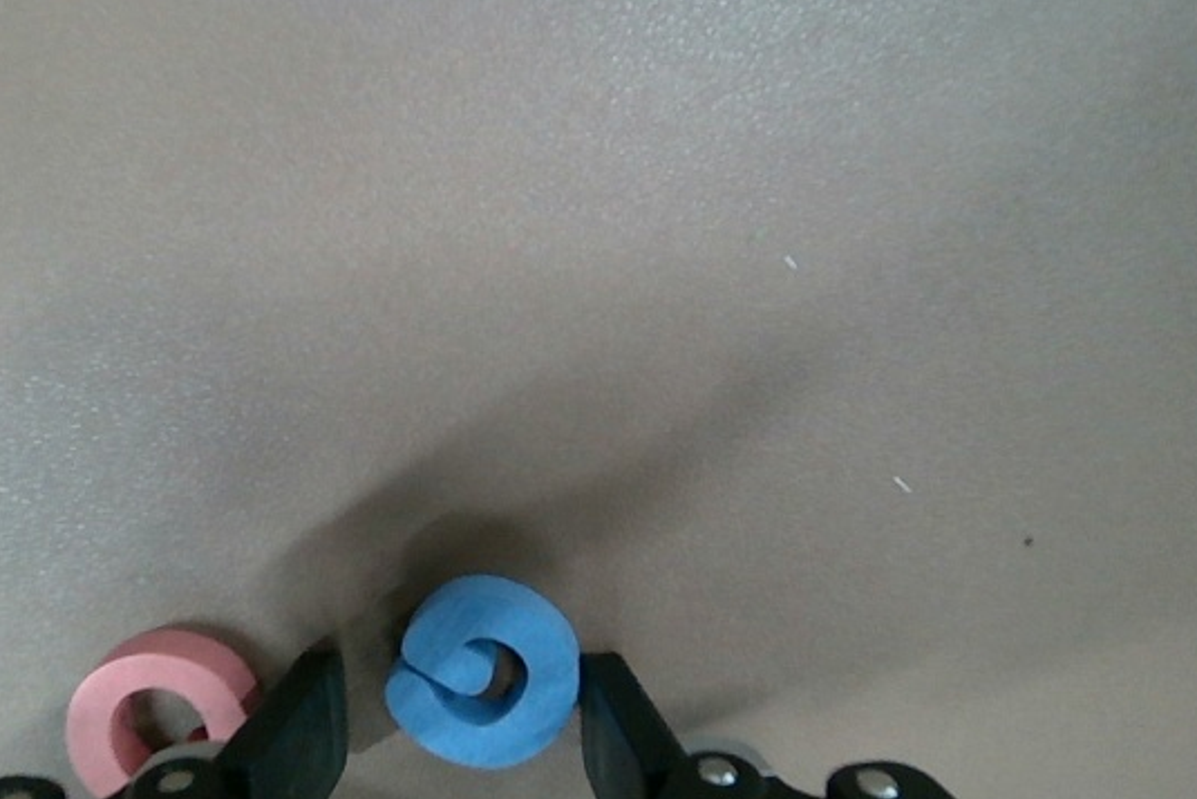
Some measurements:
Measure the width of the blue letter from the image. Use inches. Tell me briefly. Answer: That'd be about 1.2 inches.
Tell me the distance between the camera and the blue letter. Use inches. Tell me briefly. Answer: The depth is 5.7 inches.
